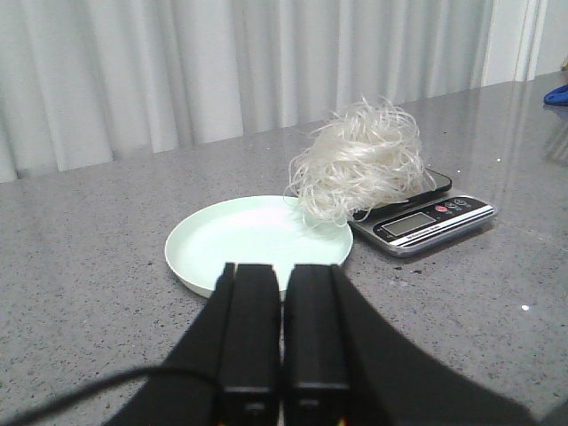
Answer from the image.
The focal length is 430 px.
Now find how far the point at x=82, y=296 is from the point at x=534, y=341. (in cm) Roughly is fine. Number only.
37
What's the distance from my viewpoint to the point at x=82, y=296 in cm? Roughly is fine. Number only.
39
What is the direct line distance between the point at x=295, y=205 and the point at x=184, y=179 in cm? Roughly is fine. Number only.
21
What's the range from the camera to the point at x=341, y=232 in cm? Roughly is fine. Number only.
43
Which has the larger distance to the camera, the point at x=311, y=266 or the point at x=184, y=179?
point at x=184, y=179
